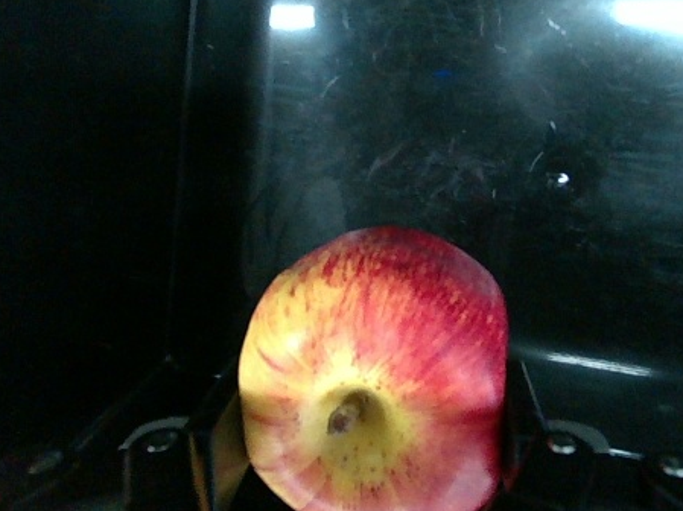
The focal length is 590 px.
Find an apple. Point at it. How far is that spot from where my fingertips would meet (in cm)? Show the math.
Where the fingertips would meet: pixel (377, 405), depth ≈ 16.4 cm
Apple: pixel (373, 358), depth ≈ 12.3 cm
Forward = object depth - fingertip depth = 12.3 - 16.4 = -4.1 cm
Right of the fingertips ≈ 0.2 cm
Down from the fingertips ≈ -2.6 cm
Total distance = √(forward² + right² + down²) = √((-4.1)² + 0.2² + (-2.6)²) = 4.9 cm
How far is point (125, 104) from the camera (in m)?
0.194
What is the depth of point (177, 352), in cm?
25.4
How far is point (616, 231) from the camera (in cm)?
22.8
